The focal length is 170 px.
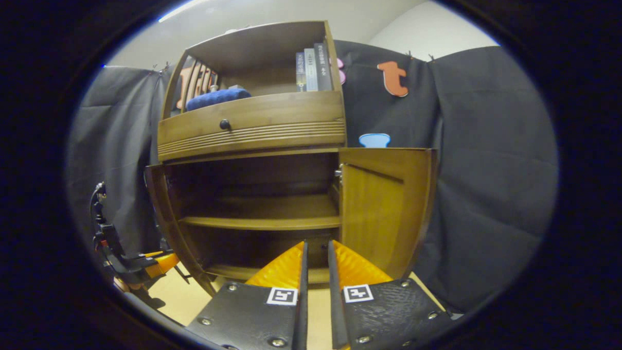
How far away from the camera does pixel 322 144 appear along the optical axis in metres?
0.370

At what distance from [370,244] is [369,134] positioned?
0.732 metres

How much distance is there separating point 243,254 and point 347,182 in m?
0.575

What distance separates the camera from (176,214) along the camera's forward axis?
393mm

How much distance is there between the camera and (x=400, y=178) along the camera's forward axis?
0.144 metres

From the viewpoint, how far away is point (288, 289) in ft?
0.222

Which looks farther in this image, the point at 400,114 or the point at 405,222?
the point at 400,114

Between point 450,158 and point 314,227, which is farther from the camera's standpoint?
point 450,158

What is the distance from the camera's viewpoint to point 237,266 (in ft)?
1.639

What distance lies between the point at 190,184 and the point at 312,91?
1.815 feet

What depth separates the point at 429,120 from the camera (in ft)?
2.497

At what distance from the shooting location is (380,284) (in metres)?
0.064

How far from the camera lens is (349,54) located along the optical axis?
774mm

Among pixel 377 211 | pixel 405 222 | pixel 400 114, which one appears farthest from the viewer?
pixel 400 114

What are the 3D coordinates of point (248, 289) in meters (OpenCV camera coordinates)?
(-0.034, 0.069, 0.063)

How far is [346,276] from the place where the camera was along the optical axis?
8.5cm

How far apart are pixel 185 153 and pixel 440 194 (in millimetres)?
1231

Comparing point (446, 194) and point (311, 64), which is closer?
point (311, 64)

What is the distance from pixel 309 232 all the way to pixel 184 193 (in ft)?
2.077

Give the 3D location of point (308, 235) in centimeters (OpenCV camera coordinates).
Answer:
(-1.4, 36.1, 81.6)

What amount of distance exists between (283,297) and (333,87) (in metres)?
0.497

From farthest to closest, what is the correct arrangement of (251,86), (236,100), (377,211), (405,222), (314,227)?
(251,86)
(314,227)
(236,100)
(377,211)
(405,222)

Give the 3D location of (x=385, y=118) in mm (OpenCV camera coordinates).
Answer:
(411, -360, 805)
